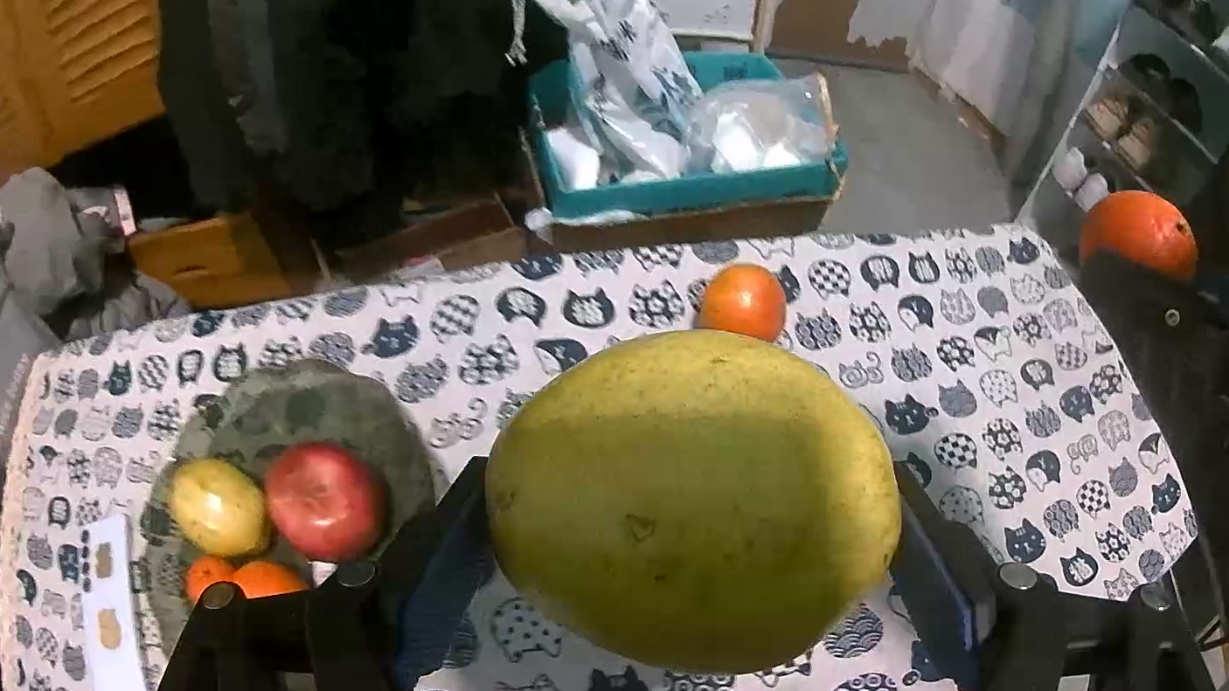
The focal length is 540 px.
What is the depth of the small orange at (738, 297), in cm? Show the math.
Physical span ≈ 5.7 cm
Opposite edges: (704, 291), (785, 307)
Apparent span = √((785 - 704)² + (307 - 291)²) = 83 px
Depth = focal length × physical span / apparent span = 540 × 5.7 / 83 = 37.1 cm
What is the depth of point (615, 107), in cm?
56.4
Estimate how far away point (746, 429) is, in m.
0.08
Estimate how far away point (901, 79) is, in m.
1.73
